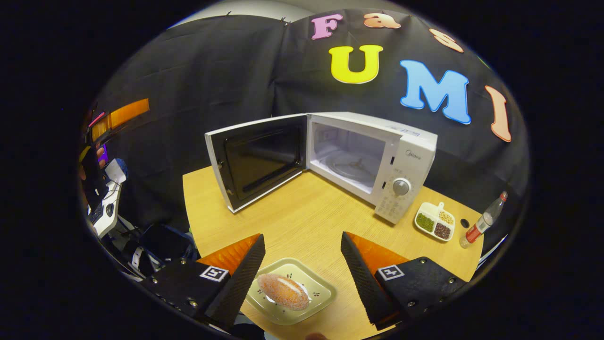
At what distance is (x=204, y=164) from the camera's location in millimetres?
1073

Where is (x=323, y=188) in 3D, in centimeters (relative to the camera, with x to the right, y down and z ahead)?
(6.8, 5.6, 49.6)

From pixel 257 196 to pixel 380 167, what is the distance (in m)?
0.35

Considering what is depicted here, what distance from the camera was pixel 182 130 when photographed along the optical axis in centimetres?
86.0

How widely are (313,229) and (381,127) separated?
12.81 inches

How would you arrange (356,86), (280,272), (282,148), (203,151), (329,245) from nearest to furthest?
(280,272)
(329,245)
(282,148)
(356,86)
(203,151)

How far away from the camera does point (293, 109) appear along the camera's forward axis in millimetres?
961

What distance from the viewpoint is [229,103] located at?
1.06m

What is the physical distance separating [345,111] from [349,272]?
82.4 centimetres

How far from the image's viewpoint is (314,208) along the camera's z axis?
16.31 inches

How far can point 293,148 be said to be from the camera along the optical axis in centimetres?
50.4

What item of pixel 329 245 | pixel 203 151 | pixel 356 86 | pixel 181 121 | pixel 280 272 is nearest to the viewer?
pixel 280 272

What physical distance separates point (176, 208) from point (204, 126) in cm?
79.6

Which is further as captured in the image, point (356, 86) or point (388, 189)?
point (356, 86)

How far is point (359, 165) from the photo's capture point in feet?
1.77

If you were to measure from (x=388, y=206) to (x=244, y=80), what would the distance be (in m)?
1.34

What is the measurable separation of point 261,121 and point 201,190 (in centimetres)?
36.4

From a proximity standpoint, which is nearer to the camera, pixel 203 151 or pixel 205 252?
pixel 205 252

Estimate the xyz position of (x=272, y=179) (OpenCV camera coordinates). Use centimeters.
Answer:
(-9.5, 1.9, 45.9)

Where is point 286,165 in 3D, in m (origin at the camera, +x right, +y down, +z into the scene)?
(-0.058, -0.031, 0.510)

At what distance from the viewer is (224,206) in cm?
40.5

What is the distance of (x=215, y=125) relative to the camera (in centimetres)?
109.6

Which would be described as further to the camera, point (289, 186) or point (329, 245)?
point (289, 186)
